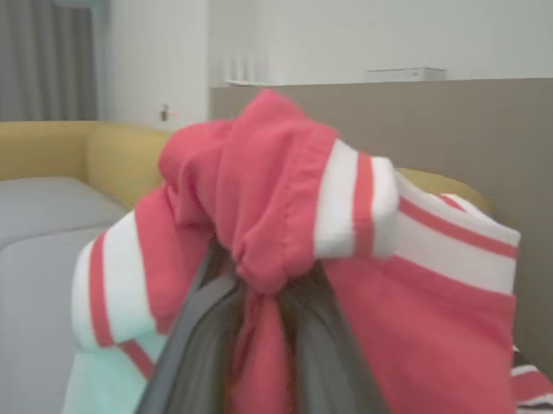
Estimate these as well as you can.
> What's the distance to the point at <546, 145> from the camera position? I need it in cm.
Depth: 82.6 cm.
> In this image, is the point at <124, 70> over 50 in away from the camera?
yep
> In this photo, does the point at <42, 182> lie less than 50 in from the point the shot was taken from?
nope
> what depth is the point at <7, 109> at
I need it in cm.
That's 296.3 cm.
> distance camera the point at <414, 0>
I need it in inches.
I'd estimate 52.3 in.
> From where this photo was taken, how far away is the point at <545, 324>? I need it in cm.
Approximately 86.7 cm.
